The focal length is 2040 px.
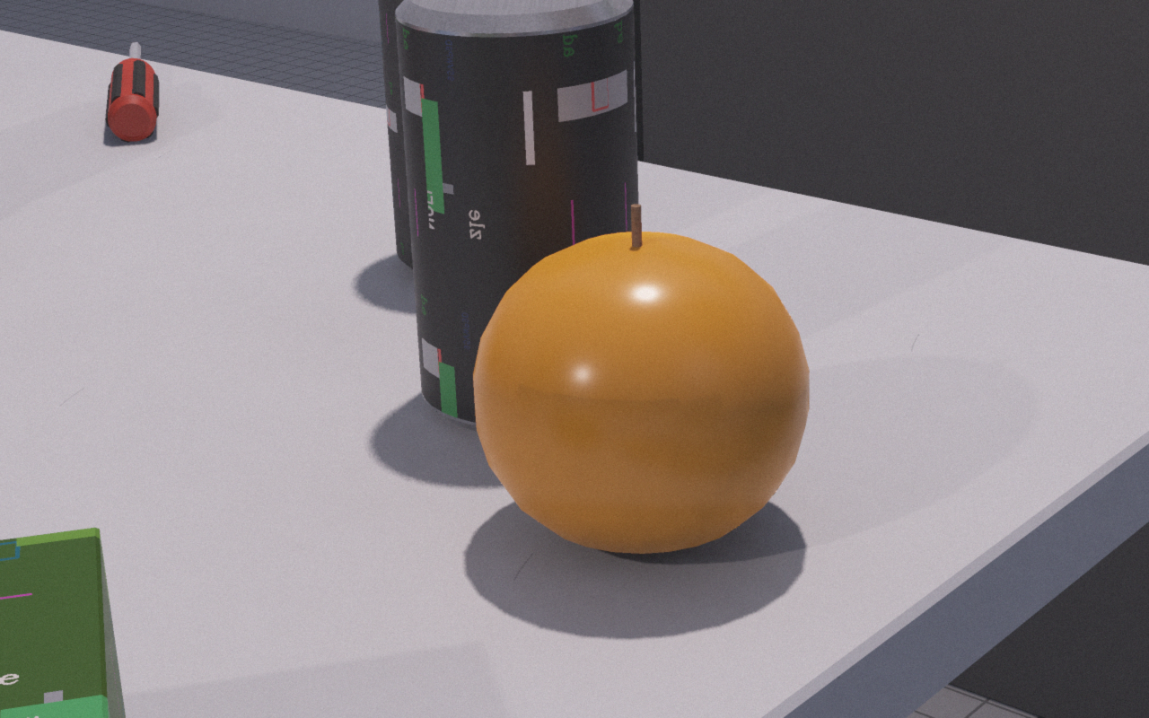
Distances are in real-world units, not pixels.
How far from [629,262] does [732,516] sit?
66mm

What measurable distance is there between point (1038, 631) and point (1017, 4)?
0.609 m

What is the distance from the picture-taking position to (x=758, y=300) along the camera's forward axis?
49.1 cm

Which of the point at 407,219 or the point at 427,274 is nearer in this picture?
the point at 427,274

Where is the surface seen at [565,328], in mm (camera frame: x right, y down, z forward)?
(-2, -7, 478)

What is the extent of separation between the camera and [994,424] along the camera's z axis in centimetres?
58.0

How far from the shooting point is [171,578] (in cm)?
51.1

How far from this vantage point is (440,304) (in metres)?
0.575

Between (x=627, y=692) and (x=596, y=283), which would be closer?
(x=627, y=692)

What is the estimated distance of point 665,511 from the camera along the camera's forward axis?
18.93 inches

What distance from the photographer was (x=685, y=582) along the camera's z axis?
1.641 ft

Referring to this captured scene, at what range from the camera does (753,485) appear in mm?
488

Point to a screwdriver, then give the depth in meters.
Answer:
(133,98), 0.875 meters

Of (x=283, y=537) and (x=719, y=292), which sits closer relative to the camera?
(x=719, y=292)

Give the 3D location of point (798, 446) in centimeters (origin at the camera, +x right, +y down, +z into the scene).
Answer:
(5.5, 2.2, 50.2)

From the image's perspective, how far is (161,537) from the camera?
1.748 feet

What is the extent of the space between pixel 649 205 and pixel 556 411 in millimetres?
310

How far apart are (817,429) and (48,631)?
276 mm
